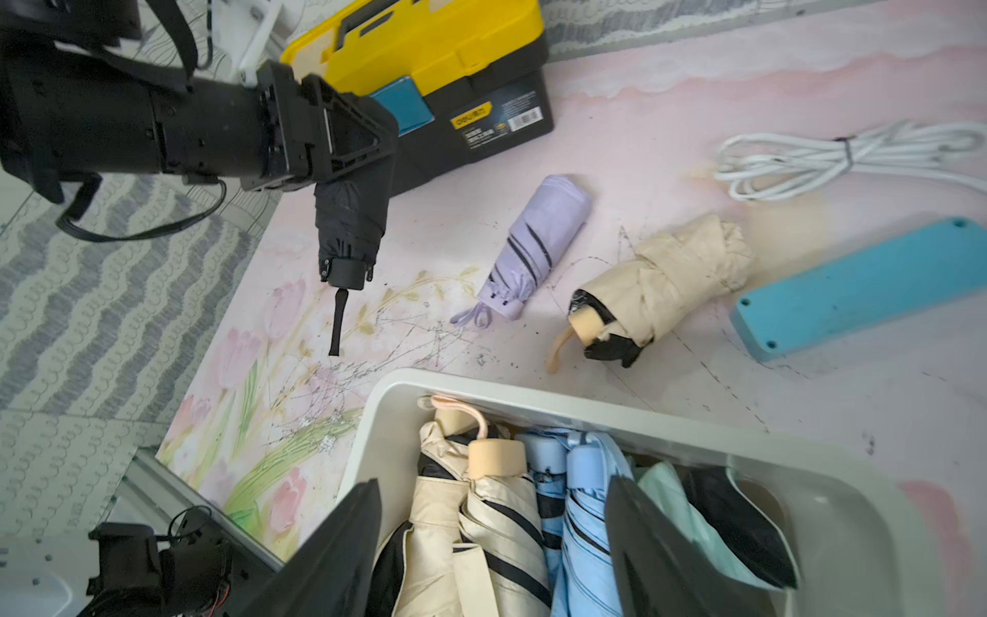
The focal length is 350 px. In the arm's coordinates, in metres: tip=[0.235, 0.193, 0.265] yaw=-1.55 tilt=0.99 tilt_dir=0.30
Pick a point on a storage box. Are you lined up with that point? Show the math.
Storage box: at (865, 551)
Going straight down, the gripper lands at: (579, 495)
Error right in the image ~ 0.125 m
Error up in the image ~ -0.020 m
Image right, in the arm's axes = (cos(yaw), sin(yaw)) = (cos(-1.55), sin(-1.55)) = (0.021, -1.000)
Image up, in the arm's axes = (-sin(yaw), cos(yaw)) = (1.000, 0.021)
Move = error right * image right + error up * image up = 0.125 * (0.021, -1.000) + (-0.020) * (1.000, 0.021) = (-0.017, -0.125) m
Target = tip + move = (0.235, 0.193) + (-0.017, -0.125) = (0.218, 0.068) m
Distance to move = sqrt((-0.017)**2 + (-0.125)**2) = 0.126 m
Lined up (within 0.02 m)? 0.126 >= 0.02, so no
